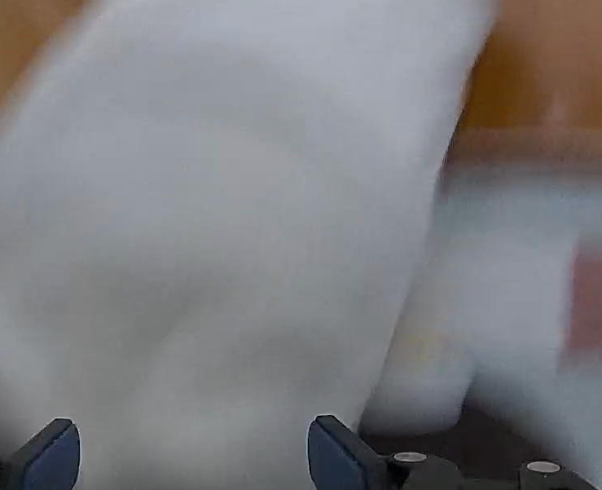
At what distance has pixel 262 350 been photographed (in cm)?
19.1

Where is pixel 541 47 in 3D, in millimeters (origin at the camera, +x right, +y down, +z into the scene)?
(147, -117, 334)

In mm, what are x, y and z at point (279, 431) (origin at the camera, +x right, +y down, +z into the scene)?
(-6, 57, 182)

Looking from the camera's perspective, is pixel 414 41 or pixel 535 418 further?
pixel 414 41

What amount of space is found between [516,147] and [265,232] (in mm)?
142

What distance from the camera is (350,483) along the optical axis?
0.10 m

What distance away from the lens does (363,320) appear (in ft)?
0.67

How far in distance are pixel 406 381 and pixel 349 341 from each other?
0.03m

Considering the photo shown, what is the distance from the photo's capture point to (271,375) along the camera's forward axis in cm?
18.9

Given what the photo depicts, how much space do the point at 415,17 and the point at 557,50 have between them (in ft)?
0.43

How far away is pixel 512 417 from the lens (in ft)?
0.61

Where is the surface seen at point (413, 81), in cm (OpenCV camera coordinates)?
(4.6, -6.5, 23.7)

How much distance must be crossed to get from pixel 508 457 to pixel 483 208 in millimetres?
112

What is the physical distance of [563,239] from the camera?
230 mm

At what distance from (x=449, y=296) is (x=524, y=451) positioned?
69mm

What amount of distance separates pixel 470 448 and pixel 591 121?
0.18 metres

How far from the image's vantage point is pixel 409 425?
198 millimetres

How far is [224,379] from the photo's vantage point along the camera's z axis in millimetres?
188

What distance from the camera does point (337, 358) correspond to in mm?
197
